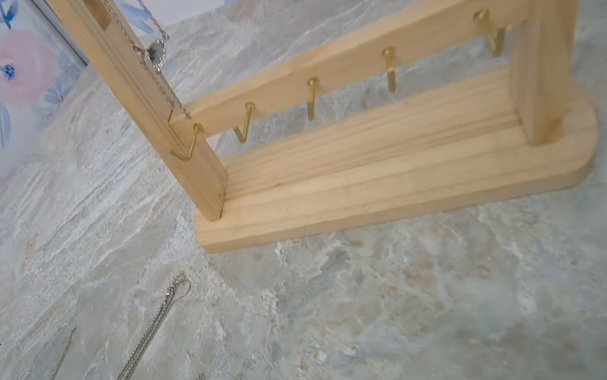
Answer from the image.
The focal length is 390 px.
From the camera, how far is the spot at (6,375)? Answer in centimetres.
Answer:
Approximately 30.7 cm
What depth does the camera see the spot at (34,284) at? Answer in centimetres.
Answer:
Approximately 37.3 cm
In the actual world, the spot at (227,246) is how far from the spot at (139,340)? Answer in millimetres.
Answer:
Approximately 100 mm
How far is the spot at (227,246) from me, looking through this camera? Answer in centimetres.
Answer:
Approximately 29.8 cm
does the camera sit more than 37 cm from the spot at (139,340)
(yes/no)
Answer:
No
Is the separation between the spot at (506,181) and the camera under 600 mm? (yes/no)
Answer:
Yes
